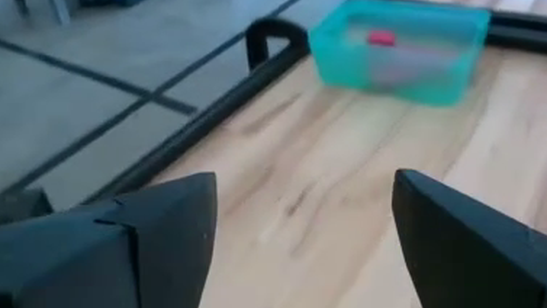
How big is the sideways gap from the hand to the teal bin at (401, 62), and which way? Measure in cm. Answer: 14.5 cm right
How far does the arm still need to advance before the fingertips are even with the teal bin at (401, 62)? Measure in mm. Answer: approx. 414 mm
